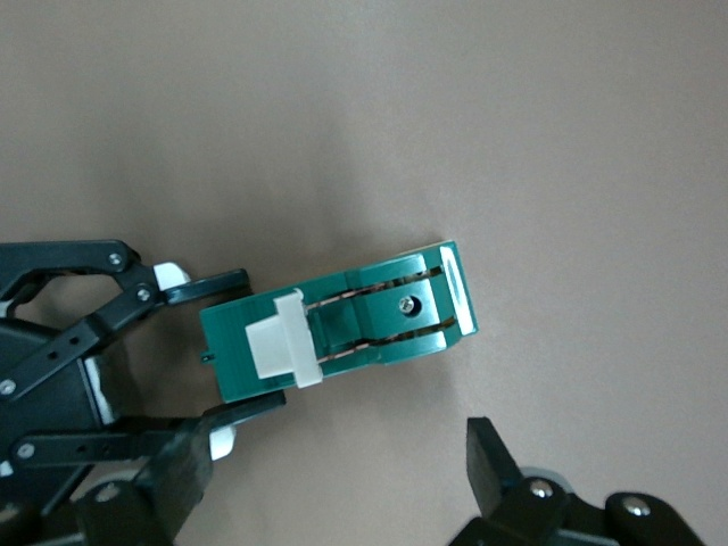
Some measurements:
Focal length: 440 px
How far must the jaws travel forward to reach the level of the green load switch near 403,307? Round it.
3cm

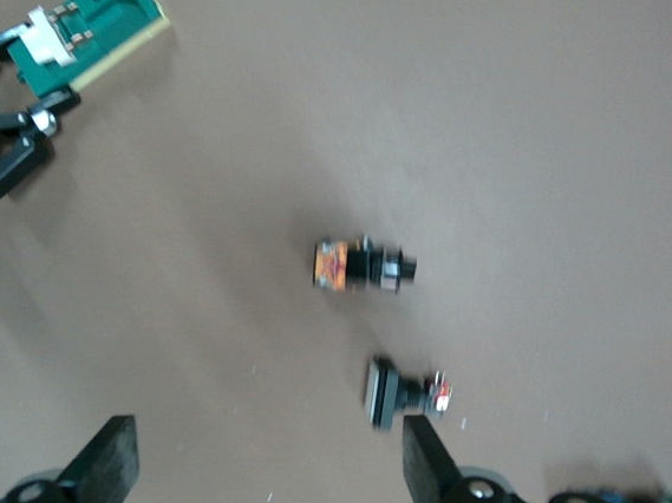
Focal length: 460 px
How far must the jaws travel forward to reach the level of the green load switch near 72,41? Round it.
21cm

